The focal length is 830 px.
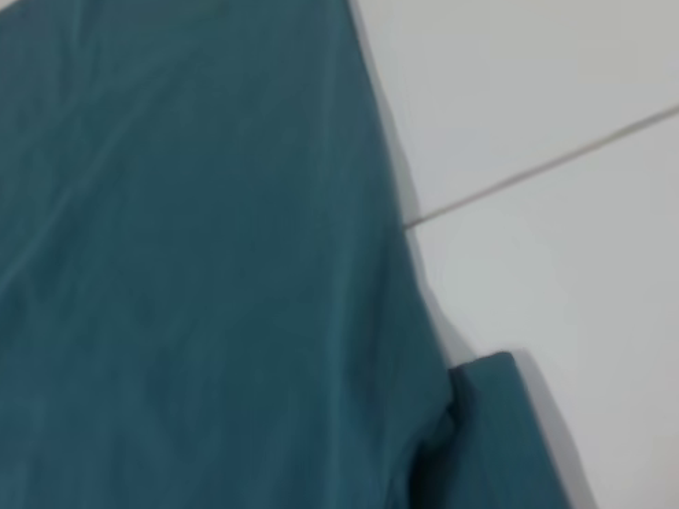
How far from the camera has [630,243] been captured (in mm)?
273

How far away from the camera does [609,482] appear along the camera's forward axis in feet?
0.760

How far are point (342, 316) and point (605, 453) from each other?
0.101 meters

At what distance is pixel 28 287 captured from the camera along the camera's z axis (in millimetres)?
387

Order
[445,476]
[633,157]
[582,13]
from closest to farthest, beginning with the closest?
[445,476] → [633,157] → [582,13]

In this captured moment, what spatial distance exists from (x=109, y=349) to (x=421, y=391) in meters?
0.147

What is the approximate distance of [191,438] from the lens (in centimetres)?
29.8

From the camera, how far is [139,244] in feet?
1.223

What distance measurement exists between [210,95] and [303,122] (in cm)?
6.7

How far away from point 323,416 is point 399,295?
0.050 m

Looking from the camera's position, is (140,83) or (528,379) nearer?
(528,379)

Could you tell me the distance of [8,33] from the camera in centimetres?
54.6

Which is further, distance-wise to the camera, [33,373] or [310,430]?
[33,373]

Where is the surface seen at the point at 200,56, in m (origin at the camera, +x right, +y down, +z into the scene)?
(-0.073, -0.104, 0.440)

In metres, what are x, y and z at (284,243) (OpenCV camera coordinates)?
(-0.022, -0.004, 0.336)

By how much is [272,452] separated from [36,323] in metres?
0.150

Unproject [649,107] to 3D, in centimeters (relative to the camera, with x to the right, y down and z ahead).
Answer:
(11.0, -5.2, 30.3)

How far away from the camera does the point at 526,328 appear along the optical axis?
0.886ft

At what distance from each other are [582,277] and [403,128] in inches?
4.33

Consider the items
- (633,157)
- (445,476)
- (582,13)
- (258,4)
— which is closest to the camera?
(445,476)

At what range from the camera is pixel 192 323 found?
33.2 cm

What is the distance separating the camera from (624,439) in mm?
237
